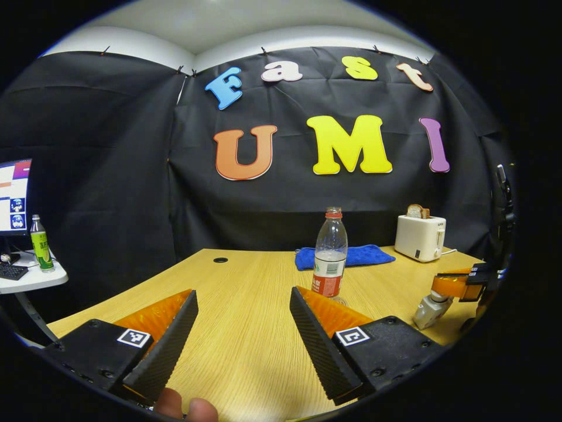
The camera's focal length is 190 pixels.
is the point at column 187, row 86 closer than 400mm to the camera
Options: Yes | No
No
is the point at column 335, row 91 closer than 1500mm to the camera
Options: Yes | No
Yes
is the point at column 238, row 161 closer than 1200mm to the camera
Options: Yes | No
Yes
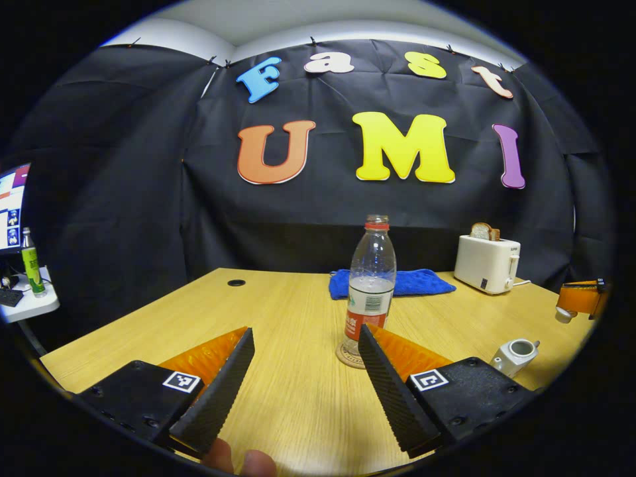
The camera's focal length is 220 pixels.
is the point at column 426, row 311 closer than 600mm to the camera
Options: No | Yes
Yes
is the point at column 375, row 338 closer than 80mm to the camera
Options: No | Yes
No
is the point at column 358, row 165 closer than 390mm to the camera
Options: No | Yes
No
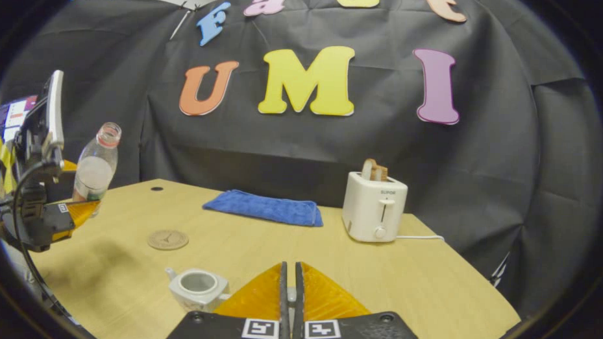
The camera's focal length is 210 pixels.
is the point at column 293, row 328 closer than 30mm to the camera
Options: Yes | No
No
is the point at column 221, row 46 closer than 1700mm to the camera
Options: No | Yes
Yes
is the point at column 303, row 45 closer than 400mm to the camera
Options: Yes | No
No
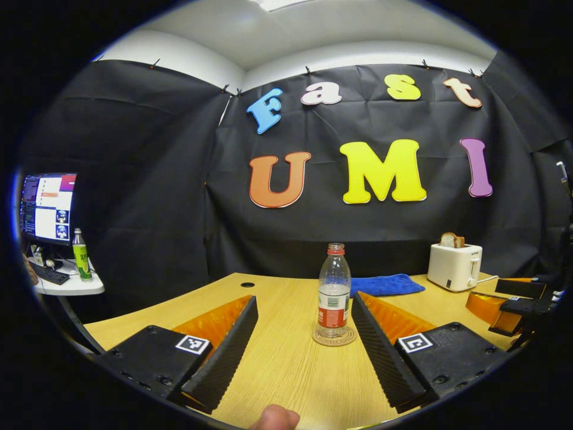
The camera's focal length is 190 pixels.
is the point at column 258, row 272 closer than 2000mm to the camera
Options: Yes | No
Yes
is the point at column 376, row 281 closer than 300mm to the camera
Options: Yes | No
No
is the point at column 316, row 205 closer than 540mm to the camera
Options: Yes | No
No
